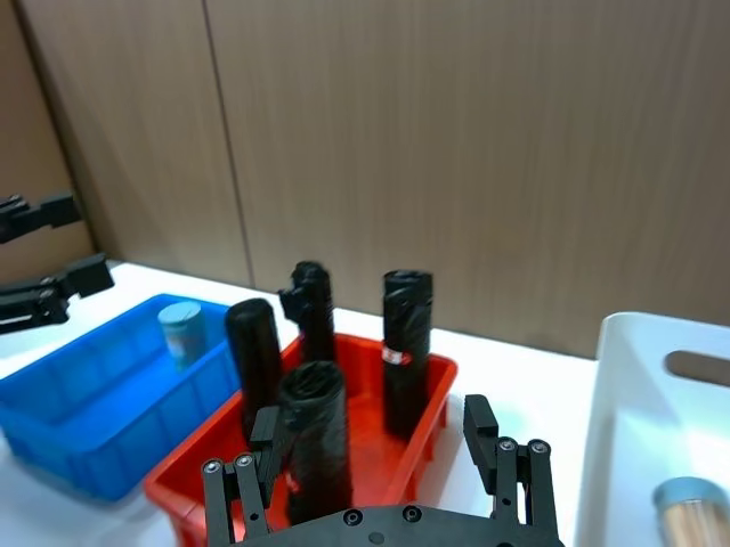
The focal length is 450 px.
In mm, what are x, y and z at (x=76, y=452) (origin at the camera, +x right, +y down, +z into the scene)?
(-231, 144, 359)

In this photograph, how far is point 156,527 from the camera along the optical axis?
14.63 inches

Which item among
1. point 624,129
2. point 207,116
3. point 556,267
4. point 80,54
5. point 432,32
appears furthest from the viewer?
point 80,54

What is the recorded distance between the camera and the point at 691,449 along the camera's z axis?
412 millimetres

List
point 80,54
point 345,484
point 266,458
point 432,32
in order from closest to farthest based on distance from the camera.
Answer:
1. point 266,458
2. point 345,484
3. point 432,32
4. point 80,54

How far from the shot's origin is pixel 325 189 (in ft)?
2.04

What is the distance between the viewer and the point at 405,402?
42.2cm

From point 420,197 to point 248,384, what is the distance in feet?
1.04

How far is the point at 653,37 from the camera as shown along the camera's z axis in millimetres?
397

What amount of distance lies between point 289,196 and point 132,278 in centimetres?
38.1

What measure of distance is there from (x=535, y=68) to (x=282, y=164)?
1.142 ft

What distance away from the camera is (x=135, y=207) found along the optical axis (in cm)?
81.4

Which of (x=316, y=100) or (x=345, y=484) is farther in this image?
(x=316, y=100)

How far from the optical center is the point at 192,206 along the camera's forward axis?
0.75 metres

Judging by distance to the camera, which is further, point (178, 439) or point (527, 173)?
point (527, 173)

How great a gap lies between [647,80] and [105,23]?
0.72 meters

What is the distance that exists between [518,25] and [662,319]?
12.35 inches

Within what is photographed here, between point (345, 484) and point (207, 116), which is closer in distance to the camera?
point (345, 484)

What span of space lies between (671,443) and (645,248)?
19.4cm

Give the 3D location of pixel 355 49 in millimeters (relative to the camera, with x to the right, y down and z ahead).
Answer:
(-9, -263, 523)

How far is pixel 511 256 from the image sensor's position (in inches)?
21.26

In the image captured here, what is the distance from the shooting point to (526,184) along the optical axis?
0.50 m

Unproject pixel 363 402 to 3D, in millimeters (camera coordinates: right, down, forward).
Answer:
(0, 141, 490)
